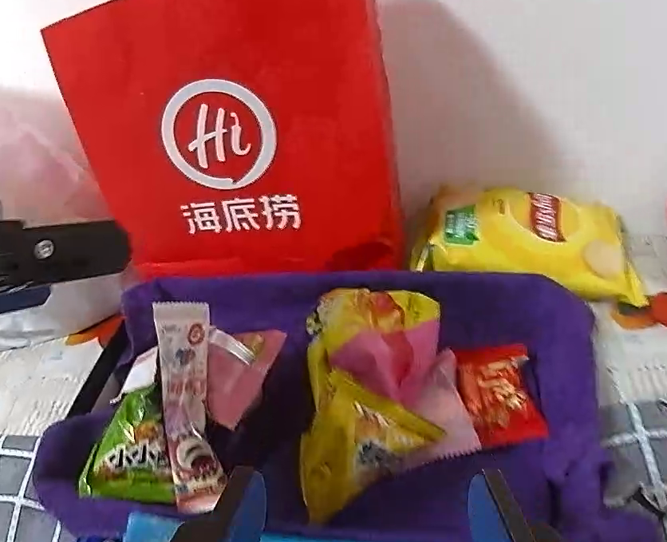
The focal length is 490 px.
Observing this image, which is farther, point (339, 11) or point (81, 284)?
point (81, 284)

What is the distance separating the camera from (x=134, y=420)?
0.866 ft

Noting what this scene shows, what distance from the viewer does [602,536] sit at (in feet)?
0.590

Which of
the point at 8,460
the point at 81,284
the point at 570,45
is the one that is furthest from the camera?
the point at 81,284

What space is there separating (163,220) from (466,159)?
26.6 cm

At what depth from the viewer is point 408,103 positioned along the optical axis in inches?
16.18

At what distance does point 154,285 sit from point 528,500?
1.075 feet

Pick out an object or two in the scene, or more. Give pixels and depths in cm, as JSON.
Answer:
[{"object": "purple cloth", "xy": [566, 322], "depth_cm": 30.3}, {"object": "snacks", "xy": [354, 392], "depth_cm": 23.2}]

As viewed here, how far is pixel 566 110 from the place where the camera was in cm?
38.9

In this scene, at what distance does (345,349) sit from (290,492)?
0.089 meters

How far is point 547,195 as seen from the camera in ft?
1.324

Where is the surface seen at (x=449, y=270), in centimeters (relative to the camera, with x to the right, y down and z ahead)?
(8.7, -0.2, 36.5)

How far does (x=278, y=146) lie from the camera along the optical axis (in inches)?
12.64

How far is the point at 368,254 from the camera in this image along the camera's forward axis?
0.362m

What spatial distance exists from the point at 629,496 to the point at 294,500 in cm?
19.6

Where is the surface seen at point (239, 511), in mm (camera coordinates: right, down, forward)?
(-20, 48, 91)

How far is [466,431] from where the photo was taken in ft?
0.813

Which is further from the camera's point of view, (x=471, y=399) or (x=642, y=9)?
(x=642, y=9)
